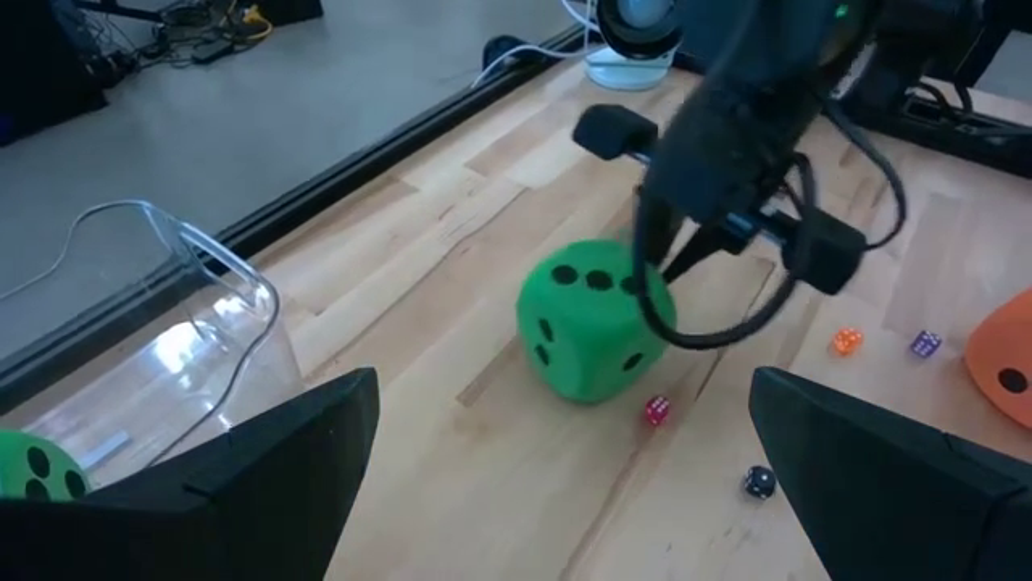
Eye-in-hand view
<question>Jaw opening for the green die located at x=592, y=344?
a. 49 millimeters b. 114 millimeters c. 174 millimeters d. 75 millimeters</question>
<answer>d. 75 millimeters</answer>
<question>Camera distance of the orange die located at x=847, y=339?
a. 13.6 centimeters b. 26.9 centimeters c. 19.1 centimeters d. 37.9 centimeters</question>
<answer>d. 37.9 centimeters</answer>
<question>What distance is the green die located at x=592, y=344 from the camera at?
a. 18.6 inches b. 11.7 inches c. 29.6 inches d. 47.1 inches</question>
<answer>b. 11.7 inches</answer>
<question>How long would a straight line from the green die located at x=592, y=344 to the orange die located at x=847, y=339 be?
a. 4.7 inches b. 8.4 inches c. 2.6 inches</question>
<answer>b. 8.4 inches</answer>
